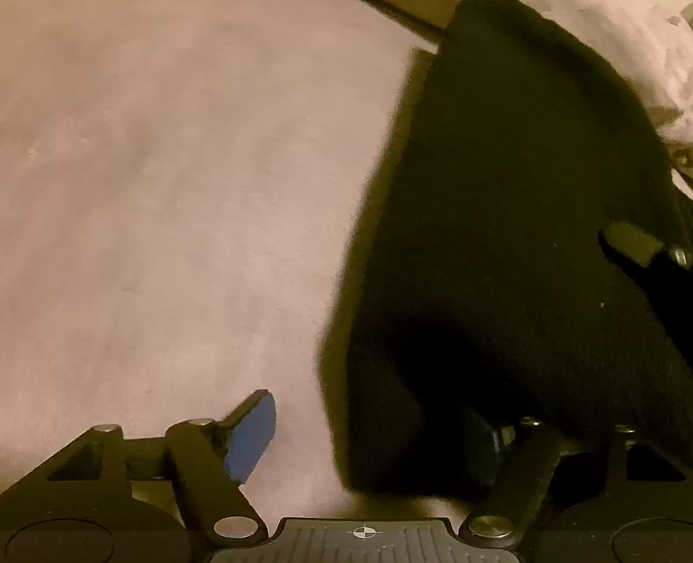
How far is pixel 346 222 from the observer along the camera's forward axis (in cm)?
19.4

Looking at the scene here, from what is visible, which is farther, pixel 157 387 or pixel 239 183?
pixel 239 183

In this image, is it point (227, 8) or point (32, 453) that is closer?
point (32, 453)

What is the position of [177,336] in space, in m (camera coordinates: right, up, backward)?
(-0.061, -0.019, -0.146)

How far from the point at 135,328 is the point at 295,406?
2.54 inches

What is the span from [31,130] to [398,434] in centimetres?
20.6

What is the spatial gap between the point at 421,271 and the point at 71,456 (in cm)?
12.3

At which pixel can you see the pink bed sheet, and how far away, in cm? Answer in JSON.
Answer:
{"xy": [101, 176], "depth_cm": 15.9}

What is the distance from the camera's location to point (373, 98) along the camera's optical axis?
0.785 ft

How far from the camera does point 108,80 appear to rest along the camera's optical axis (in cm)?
17.9

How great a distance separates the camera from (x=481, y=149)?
0.176 m

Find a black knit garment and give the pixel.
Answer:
(506, 239)

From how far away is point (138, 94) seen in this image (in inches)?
7.17

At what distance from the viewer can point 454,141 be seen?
0.575 ft

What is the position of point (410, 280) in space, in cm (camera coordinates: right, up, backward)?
(2.2, 0.0, -15.1)

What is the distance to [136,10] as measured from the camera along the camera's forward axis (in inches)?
8.14

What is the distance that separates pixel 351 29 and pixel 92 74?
175mm

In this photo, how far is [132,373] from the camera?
13.4 cm
